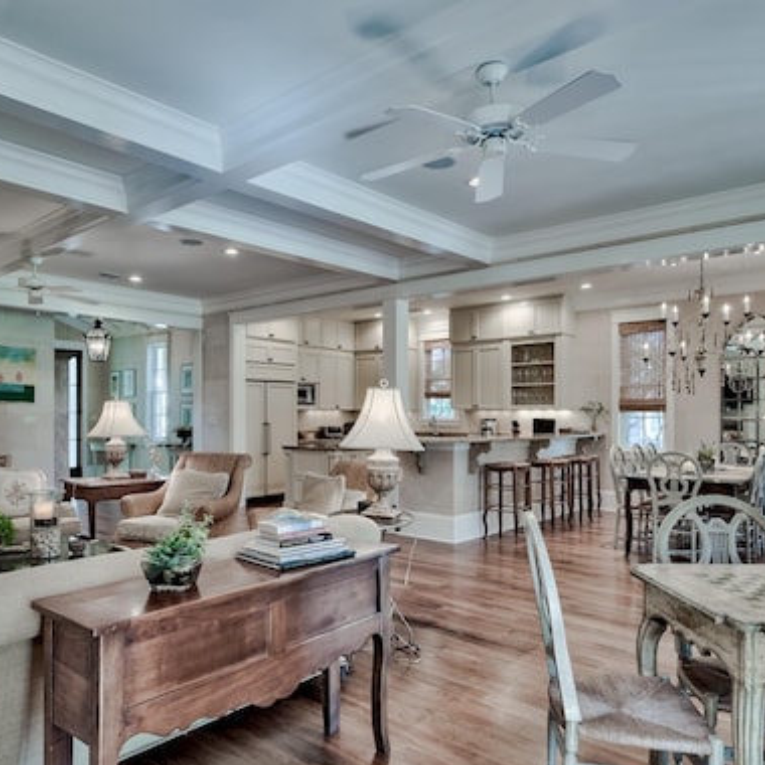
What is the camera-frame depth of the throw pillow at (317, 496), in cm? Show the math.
Edges: (299, 489), (344, 497)
Real size across the view ~ 29.2 cm
Size in pixels = sqrt((344 - 299)**2 + (497 - 489)**2) = 46 px
Focal length ~ 640 px
Distance from the camera = focal length * real size / size in pixels = 640 * 29.2 / 46 = 406.3 cm
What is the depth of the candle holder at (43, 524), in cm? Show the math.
Edges: (44, 487), (46, 561)
Real size across the view ~ 38.1 cm
Size in pixels = sqrt((46 - 44)**2 + (561 - 487)**2) = 74 px
Distance from the camera = focal length * real size / size in pixels = 640 * 38.1 / 74 = 329.5 cm
